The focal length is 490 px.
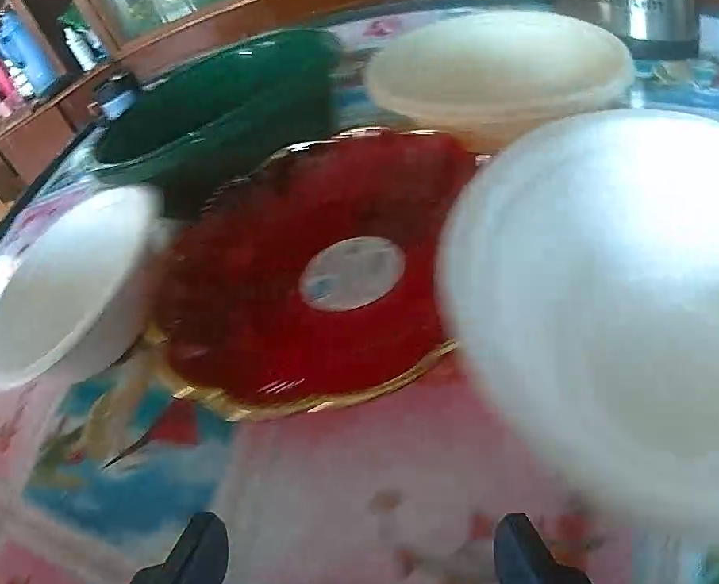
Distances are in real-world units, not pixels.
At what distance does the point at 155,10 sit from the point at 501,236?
1.465m

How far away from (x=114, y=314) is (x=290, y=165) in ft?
0.383

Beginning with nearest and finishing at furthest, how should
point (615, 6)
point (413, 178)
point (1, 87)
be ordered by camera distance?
point (413, 178) → point (615, 6) → point (1, 87)

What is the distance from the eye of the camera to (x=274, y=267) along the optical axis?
23.0 centimetres

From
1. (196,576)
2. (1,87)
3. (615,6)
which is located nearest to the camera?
(196,576)

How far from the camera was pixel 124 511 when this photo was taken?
18.2cm

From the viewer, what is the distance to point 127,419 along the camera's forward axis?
0.711 feet

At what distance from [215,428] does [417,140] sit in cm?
16.7

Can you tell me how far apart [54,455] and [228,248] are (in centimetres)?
14.6

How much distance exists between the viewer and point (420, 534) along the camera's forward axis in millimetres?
144

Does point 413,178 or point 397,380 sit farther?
point 413,178

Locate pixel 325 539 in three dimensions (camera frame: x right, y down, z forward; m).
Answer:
(-0.012, 0.084, 0.152)

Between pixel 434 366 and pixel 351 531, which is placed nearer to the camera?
pixel 351 531

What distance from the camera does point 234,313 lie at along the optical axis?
0.694 ft

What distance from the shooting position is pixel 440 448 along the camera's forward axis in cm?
16.3

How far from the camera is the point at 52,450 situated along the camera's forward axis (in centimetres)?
22.0

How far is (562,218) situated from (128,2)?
1.524 metres

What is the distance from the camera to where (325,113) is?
0.293m

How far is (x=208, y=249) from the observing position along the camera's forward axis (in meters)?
0.229

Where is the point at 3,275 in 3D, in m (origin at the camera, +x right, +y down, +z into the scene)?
(-0.356, -0.036, 0.402)

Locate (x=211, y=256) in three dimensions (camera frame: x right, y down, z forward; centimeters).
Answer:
(-7.0, -1.9, 22.8)

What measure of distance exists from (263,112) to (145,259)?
0.108m

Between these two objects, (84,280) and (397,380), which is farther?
(84,280)
